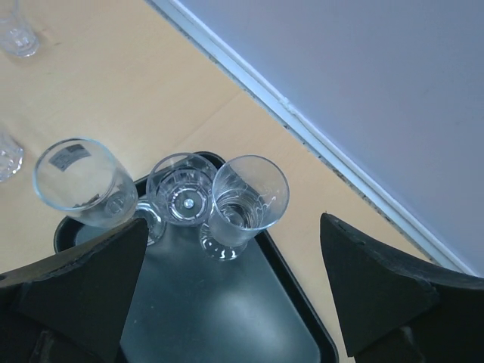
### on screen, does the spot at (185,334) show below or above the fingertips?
The spot at (185,334) appears below the fingertips in the photo.

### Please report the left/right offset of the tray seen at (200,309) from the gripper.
The off-center distance of the tray seen at (200,309) from the gripper centerline is 0.049 metres left.

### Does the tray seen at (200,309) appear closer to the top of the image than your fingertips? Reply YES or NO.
NO.

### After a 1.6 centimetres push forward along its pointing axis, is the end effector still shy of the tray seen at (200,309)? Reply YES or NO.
YES

